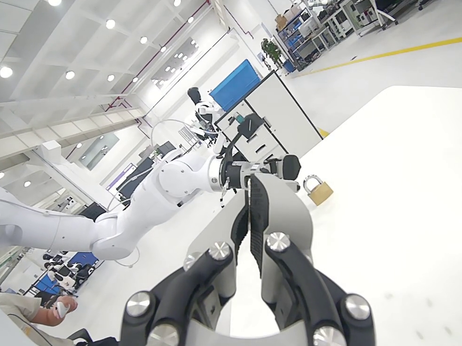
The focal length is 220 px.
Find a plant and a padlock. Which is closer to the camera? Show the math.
Plant: pixel (271, 49), depth ≈ 587.5 cm
Padlock: pixel (321, 192), depth ≈ 46.0 cm
Comparison: 46.0 < 587.5
Closer: padlock
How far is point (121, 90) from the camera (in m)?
6.236
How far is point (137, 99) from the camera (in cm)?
629.9
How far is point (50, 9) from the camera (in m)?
2.814
